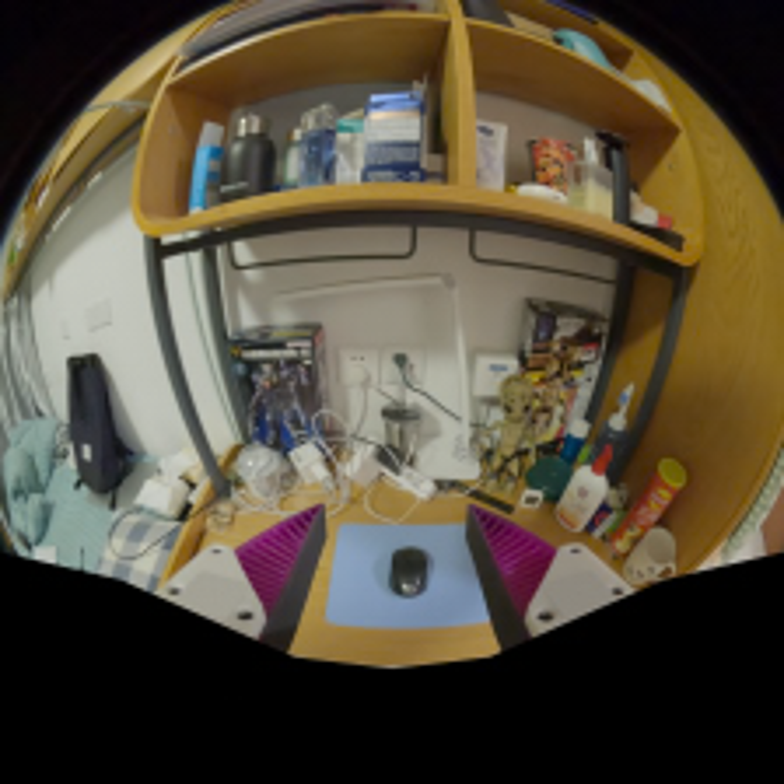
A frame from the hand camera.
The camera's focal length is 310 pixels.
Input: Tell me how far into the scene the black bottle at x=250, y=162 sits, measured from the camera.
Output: roughly 25.6 centimeters
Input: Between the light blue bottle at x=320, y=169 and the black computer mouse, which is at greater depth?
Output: the black computer mouse
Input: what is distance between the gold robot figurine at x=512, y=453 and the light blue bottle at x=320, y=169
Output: roughly 60.0 centimeters
